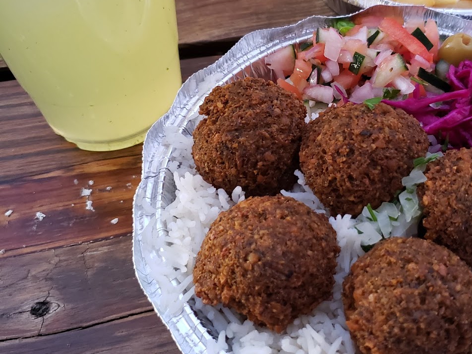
Question: Please give distance of the falafel ball @ (413,309) from the diced tomato salad @ (359,61). Measure in inches. A rough figure will do. Just the number.
Answer: 4

Question: Which has the larger depth value, the falafel ball @ (413,309) or the surface at (237,120)?
Answer: surface at (237,120)

Question: What is the direct line distance between the tomato piece @ (404,38) and the surface at (307,237) in inches? A rough figure will do. Just the number.
Answer: 4

Question: Given 5in, is the green olive nearer the camera than that?
Answer: no

Question: From the camera, how far is the diced tomato salad in inches? A rough figure will do. Just the number.
Answer: 13

Question: Checking: how far is the surface at (66,281) from the green olive @ (458,49) in inches? A rough figure will do. Just the number.
Answer: 7

